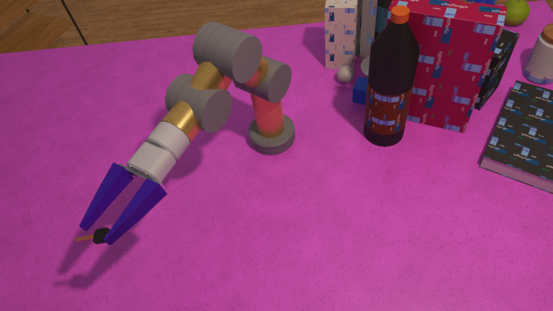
From the camera, how far is the ball at column 345, row 74 in centimeters? -> That's 103.7cm.
From the camera, how far is the key at column 96, row 237 in centimeters? -> That's 62.9cm.
From the camera, how far is the box at column 340, row 33 in centimeters? -> That's 101.5cm.
From the camera, how far is point column 534, row 36 in centimeters? -> That's 110.2cm.
From the camera, how far is point column 236, row 72 in centimeters? -> That's 68.7cm.
From the camera, how far is point column 108, row 226 in centimeters? -> That's 88.3cm.
From the camera's viewpoint, is point column 413, row 76 closer in than point column 365, row 66? (Y/N) -> Y
